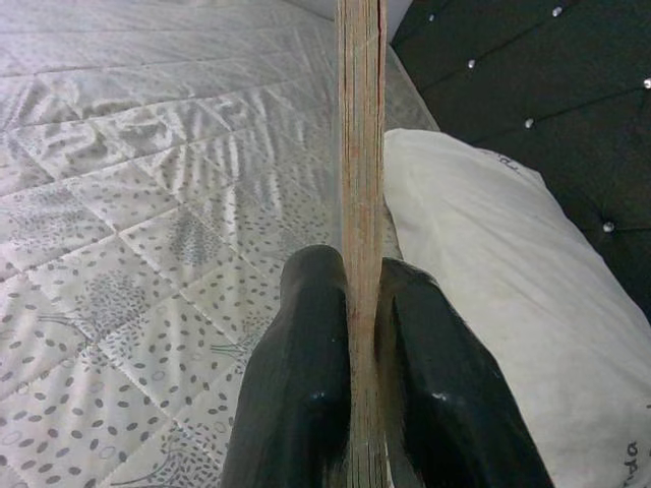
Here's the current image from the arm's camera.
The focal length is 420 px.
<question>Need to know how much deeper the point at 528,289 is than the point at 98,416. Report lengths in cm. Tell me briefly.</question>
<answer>Roughly 16.5 centimeters farther from the camera.</answer>
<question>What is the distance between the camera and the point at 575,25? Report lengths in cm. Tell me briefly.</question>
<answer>Looks like 78.1 centimeters.</answer>
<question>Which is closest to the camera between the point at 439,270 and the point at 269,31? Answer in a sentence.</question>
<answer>The closer one is the point at 439,270.</answer>
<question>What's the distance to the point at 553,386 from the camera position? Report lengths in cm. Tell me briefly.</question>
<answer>Approximately 43.8 centimeters.</answer>
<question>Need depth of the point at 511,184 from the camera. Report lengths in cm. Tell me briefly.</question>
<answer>Estimated at 65.5 centimeters.</answer>
